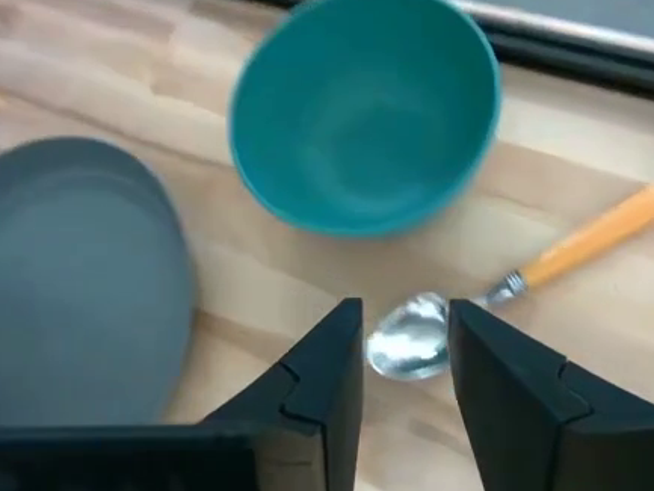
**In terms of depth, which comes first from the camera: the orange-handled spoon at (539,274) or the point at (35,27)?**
Of the two, the orange-handled spoon at (539,274) and the point at (35,27), the one nearest the camera is the orange-handled spoon at (539,274).

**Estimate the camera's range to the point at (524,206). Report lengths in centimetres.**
Along the camera's viewing axis, the point at (524,206) is 29.0 cm out.

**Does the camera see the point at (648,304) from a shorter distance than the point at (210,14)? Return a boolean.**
true

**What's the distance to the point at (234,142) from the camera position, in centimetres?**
The scene depth at the point at (234,142) is 28.1 cm.

